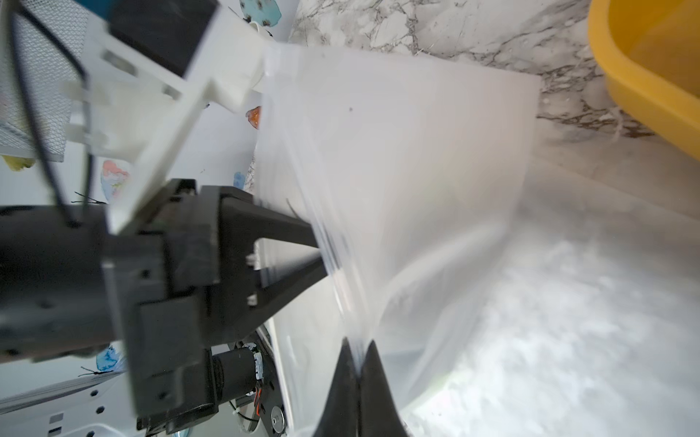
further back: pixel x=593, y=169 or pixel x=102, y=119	pixel x=593, y=169
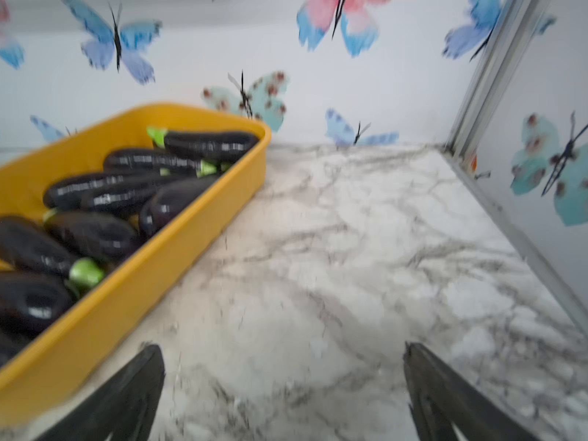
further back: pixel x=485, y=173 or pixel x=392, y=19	pixel x=485, y=173
